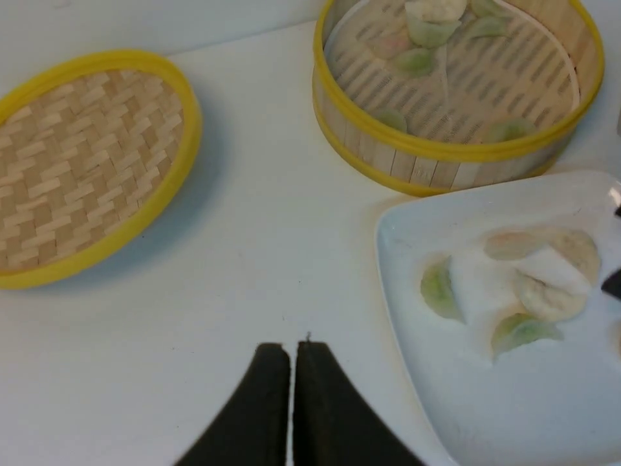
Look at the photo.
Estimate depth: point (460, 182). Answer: Approximately 514 millimeters.
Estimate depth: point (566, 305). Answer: Approximately 476 millimeters.
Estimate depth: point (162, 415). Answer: Approximately 434 millimeters.
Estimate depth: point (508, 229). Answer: Approximately 523 millimeters.
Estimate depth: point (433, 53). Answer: Approximately 579 millimeters.
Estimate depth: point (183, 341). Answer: Approximately 464 millimeters.
